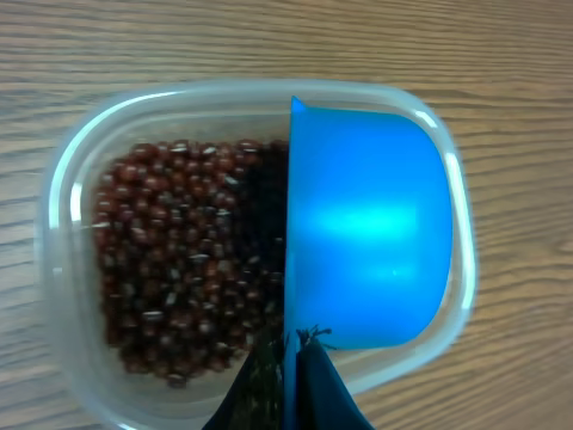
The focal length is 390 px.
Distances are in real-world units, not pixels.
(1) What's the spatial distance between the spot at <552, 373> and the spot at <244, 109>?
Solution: ~28.8 cm
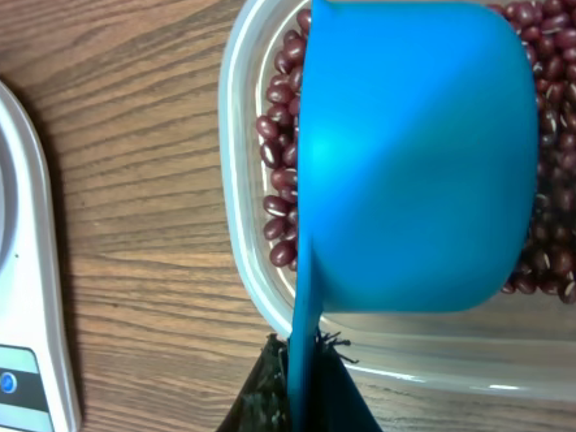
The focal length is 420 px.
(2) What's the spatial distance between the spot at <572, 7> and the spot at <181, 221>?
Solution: ~17.7 cm
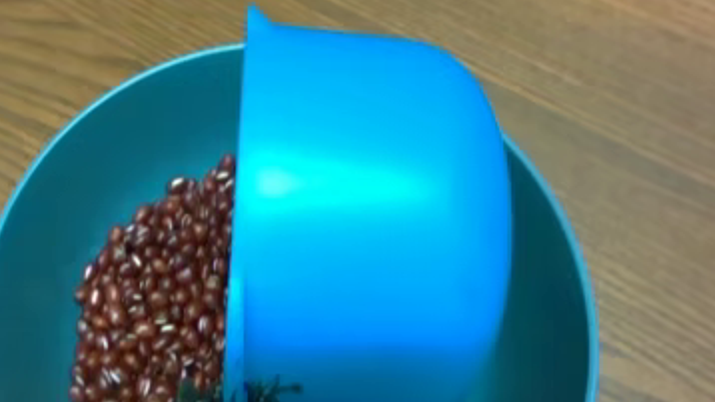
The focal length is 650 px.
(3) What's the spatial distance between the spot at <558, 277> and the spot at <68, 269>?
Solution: ~15.4 cm
